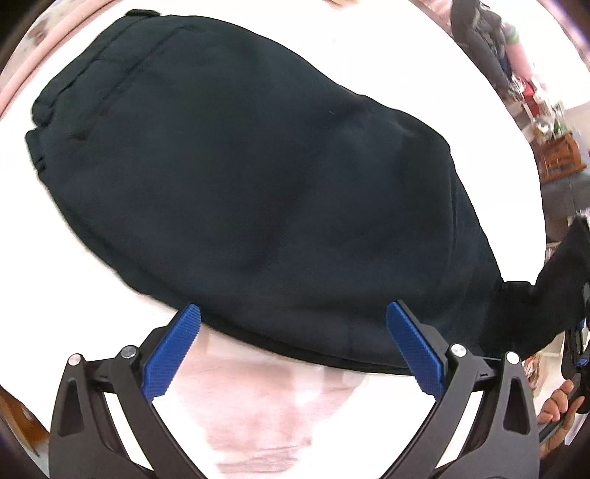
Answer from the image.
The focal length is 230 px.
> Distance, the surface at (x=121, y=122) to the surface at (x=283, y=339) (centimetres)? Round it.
18 cm
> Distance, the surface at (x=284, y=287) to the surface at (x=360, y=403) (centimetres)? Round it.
14 cm
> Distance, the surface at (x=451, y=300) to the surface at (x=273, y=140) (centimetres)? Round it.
23 cm
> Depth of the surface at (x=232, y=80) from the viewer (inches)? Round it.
5 in
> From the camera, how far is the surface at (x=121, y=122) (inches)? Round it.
4 in
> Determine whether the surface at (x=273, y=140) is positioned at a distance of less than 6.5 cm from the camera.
no
